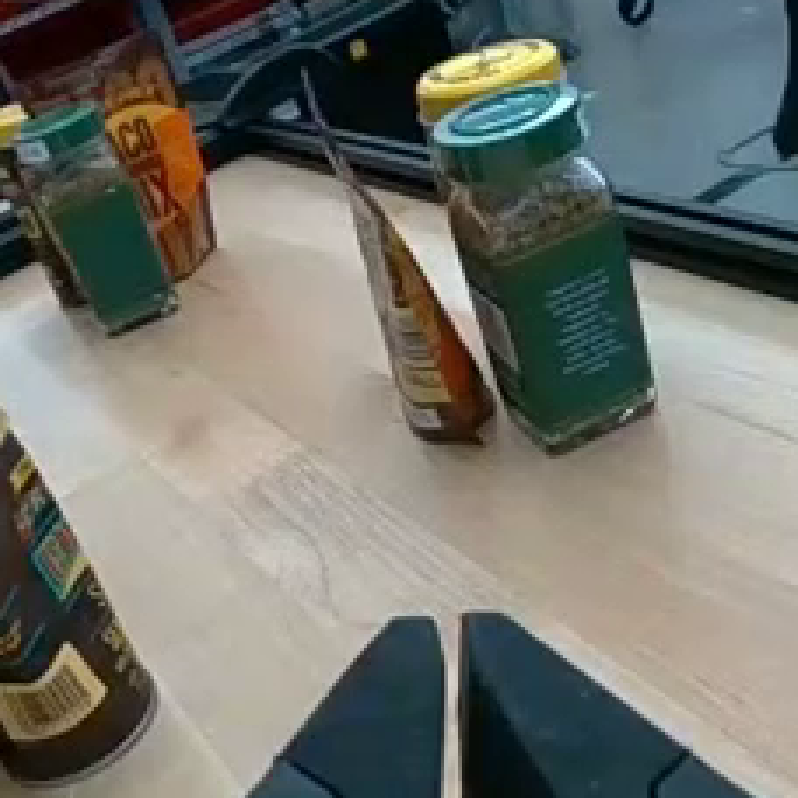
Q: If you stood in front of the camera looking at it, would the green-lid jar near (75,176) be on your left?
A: no
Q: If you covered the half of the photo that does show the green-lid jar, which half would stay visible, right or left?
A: right
